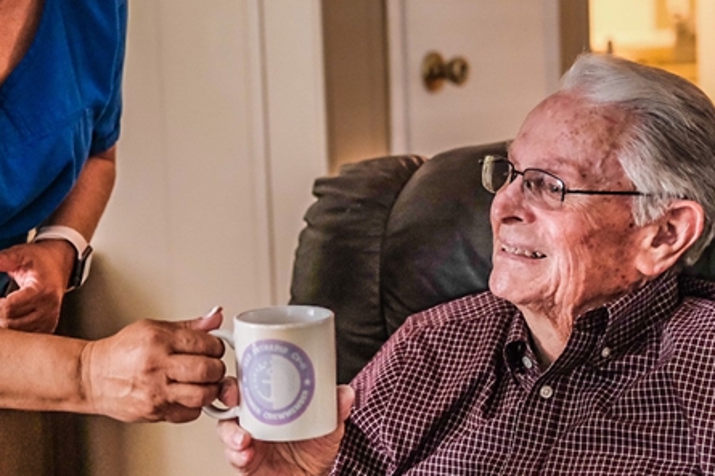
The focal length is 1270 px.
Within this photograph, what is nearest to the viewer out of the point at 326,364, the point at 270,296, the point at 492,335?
the point at 326,364

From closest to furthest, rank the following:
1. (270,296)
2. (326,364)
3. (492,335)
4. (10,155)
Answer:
1. (326,364)
2. (10,155)
3. (492,335)
4. (270,296)

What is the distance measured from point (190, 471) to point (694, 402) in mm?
1388

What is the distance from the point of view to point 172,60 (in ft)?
8.31

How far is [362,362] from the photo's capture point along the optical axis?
1.82 meters

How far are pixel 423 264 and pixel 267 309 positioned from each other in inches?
26.9

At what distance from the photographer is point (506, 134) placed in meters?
2.79

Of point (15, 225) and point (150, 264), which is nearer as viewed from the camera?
point (15, 225)

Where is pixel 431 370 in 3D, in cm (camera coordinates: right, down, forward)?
(9, 17, 166)

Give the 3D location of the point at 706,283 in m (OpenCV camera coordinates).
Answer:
(0.44, 0.06, 1.64)

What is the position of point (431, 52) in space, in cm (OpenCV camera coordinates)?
(15, -38, 259)

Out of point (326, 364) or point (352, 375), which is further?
point (352, 375)

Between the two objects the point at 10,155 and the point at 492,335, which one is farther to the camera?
the point at 492,335

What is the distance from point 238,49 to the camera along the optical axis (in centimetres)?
244

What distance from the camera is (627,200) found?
160 cm

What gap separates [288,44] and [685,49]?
3098 millimetres

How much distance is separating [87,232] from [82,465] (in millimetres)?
1354

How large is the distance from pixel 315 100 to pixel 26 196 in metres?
1.00

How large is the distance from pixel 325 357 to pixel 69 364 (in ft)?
0.75

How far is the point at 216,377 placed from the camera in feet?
3.63

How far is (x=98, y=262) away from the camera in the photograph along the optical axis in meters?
2.70

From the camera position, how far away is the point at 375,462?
1.63 metres

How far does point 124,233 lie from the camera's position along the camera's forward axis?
2.66 meters
